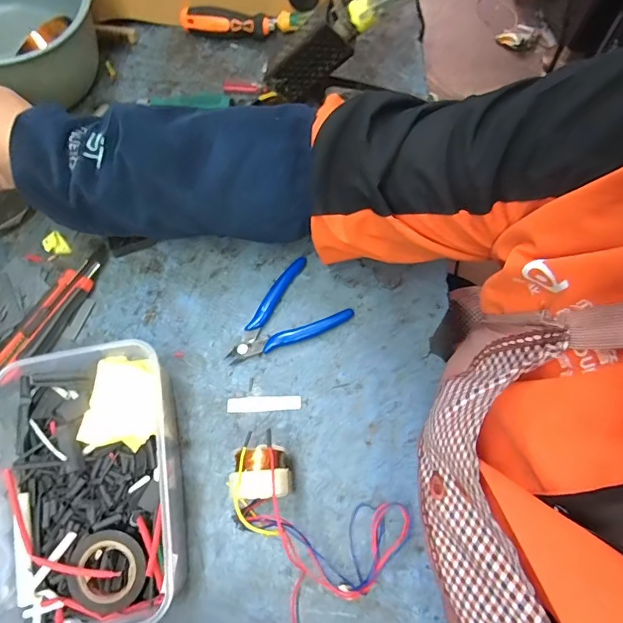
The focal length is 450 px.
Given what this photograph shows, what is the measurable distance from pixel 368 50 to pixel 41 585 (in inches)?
25.95

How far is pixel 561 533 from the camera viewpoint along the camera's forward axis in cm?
18.5

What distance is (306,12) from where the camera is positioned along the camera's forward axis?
1.893 ft

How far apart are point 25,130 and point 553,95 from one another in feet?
1.233

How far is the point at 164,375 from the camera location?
1.372 feet

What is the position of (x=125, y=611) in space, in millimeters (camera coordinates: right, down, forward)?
(-136, 219, 326)

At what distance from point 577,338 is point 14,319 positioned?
0.483m

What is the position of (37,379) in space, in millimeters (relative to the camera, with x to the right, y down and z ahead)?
(-229, 57, 374)

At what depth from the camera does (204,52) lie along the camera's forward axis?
59.1 cm

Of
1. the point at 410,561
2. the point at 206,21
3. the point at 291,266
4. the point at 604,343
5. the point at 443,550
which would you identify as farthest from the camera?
the point at 206,21

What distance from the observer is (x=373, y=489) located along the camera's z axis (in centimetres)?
37.9

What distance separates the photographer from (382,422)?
0.398m

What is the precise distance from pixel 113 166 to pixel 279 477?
0.914 feet

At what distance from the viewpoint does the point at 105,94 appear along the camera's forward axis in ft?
1.843

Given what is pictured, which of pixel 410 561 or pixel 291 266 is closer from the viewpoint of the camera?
pixel 410 561

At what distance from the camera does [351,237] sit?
355 mm

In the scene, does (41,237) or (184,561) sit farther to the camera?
(41,237)

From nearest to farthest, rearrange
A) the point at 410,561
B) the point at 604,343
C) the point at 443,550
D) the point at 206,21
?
the point at 604,343 < the point at 443,550 < the point at 410,561 < the point at 206,21

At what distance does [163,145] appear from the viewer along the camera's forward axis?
1.191 ft

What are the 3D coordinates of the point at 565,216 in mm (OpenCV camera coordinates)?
(121, -45, 213)

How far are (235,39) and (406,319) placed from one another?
438 millimetres

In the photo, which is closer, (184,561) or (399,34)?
(184,561)

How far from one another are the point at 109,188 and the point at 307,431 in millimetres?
268
